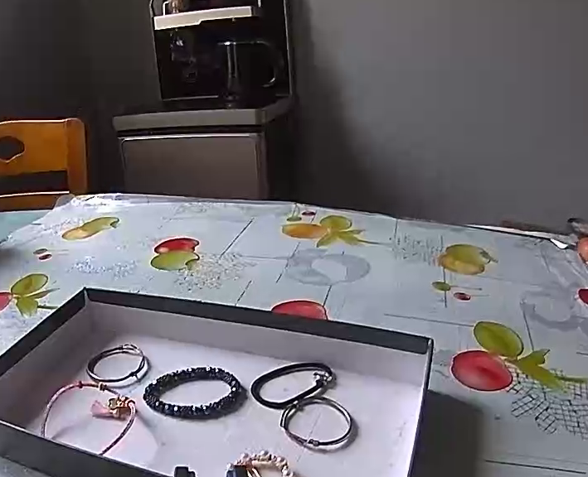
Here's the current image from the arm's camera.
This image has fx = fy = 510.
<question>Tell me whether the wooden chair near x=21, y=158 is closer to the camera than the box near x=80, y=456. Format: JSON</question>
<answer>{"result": false}</answer>
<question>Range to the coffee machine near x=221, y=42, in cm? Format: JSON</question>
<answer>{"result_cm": 137.6}</answer>
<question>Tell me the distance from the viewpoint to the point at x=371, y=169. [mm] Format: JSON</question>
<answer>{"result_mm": 1513}</answer>
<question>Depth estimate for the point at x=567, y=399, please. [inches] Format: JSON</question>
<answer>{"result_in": 13.4}</answer>
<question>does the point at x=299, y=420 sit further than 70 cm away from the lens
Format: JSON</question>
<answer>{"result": false}</answer>
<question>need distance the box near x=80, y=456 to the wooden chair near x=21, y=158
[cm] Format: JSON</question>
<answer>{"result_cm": 81.1}</answer>
